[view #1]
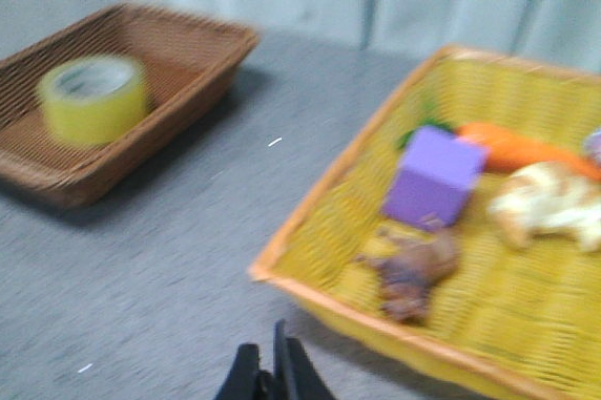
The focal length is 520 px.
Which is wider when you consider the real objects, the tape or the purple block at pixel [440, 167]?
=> The tape
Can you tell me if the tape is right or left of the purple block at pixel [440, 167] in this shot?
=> Left
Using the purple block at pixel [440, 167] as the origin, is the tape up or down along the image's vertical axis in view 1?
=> Up
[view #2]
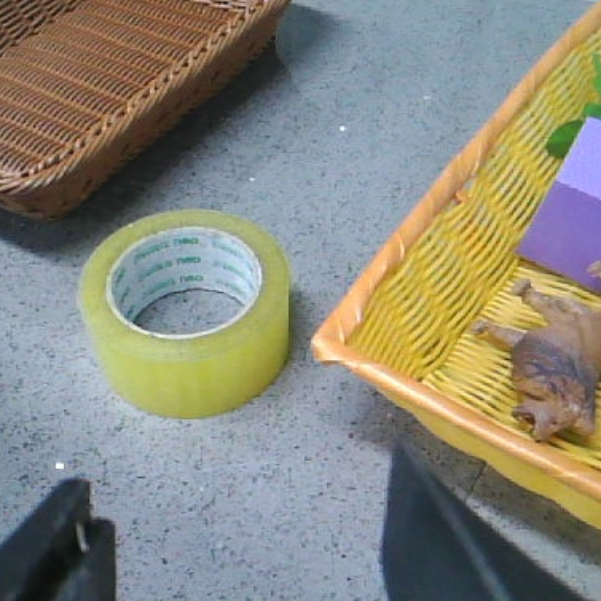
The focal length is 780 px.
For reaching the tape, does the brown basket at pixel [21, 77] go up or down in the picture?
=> Down
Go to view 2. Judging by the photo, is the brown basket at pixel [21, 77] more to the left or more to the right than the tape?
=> Left
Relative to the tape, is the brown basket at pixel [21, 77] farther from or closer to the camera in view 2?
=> Farther
